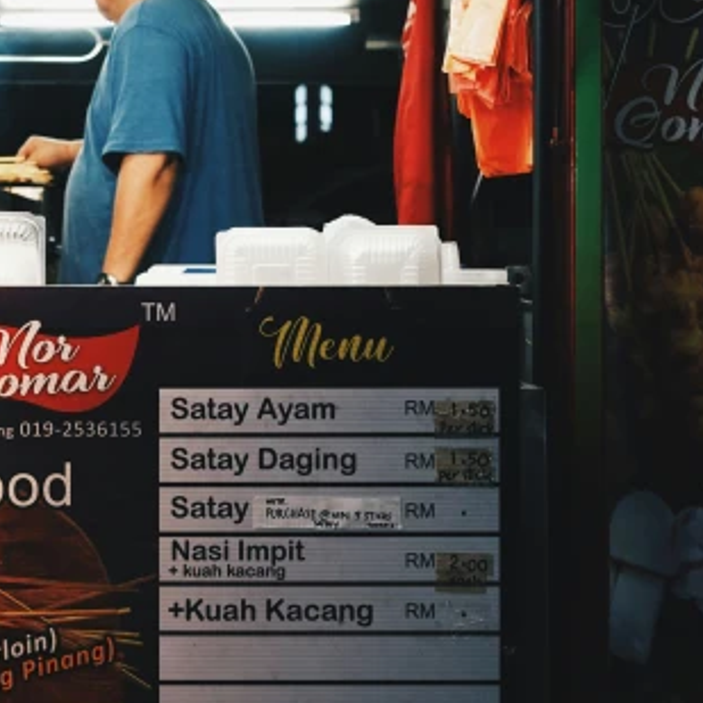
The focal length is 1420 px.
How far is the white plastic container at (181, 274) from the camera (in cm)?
254.7
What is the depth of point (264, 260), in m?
2.50
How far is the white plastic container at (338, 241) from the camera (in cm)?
251.4
